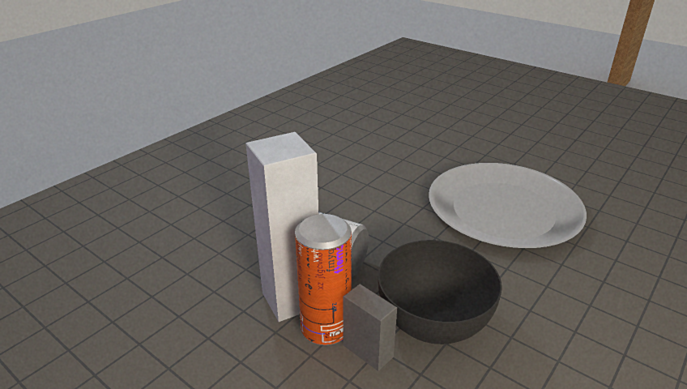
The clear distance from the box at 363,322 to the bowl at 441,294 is 4 mm.
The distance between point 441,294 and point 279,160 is 251 mm.
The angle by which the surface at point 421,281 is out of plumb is 42 degrees.
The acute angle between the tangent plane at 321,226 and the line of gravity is 90 degrees.
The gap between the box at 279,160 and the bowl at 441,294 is 62 mm.
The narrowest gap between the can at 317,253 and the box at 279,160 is 5 mm.
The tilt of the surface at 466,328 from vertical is 6 degrees.
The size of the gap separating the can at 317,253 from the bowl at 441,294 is 28 mm.
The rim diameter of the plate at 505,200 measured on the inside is 206 mm.
